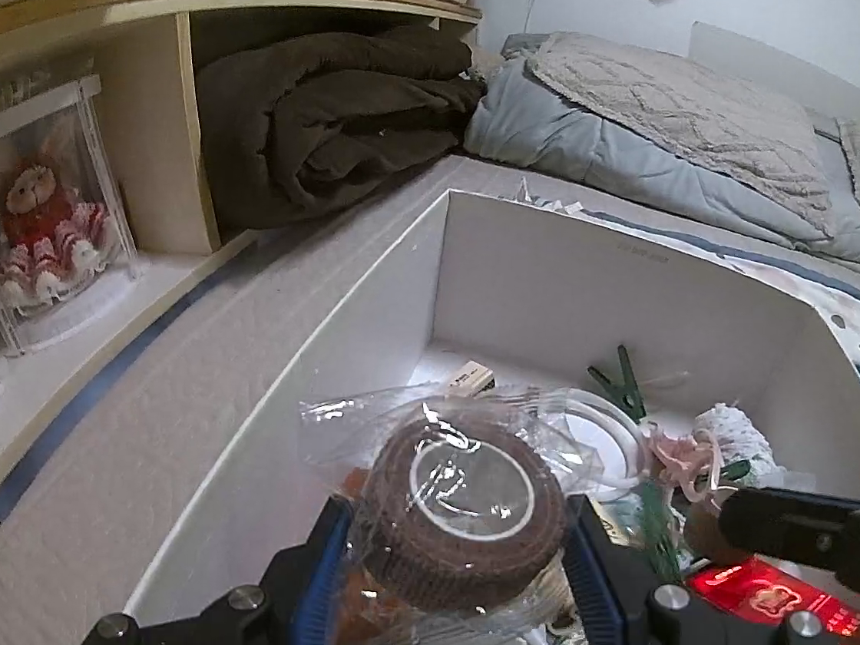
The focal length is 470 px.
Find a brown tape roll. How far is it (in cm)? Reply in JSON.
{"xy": [460, 514], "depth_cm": 9.8}
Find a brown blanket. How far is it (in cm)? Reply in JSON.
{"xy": [315, 119], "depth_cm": 37.1}
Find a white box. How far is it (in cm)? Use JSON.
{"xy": [537, 296], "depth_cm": 30.3}
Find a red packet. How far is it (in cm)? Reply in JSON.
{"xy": [755, 590], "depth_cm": 16.1}
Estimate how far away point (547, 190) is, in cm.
72.2
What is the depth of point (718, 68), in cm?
86.4
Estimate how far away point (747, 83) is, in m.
0.788
